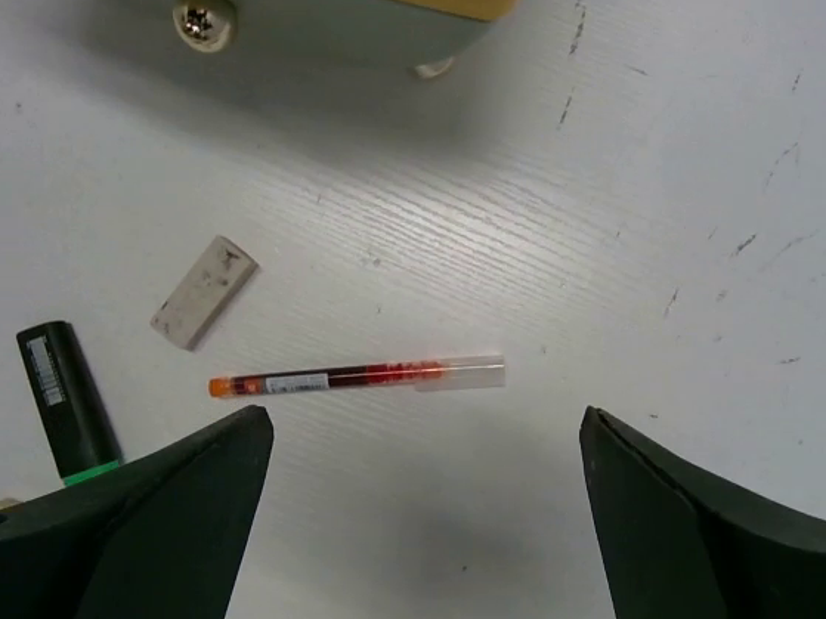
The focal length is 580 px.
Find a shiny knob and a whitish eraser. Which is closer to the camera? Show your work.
Shiny knob: at (204, 15), depth ~ 21.2 cm
Whitish eraser: at (223, 266), depth ~ 26.9 cm
Comparison: 21.2 < 26.9
Closer: shiny knob
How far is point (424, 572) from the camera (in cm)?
28.8
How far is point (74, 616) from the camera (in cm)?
7.2
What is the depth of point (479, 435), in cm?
28.3
